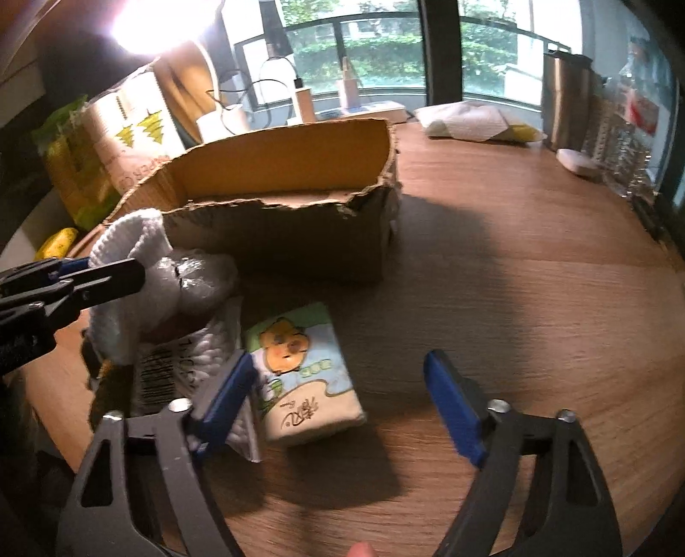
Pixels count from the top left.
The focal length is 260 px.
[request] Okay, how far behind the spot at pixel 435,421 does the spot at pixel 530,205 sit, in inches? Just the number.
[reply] 3.4
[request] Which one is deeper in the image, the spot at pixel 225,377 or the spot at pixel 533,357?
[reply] spot at pixel 533,357
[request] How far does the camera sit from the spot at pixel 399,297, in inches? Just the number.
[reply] 6.2
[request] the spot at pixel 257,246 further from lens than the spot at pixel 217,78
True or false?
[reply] false
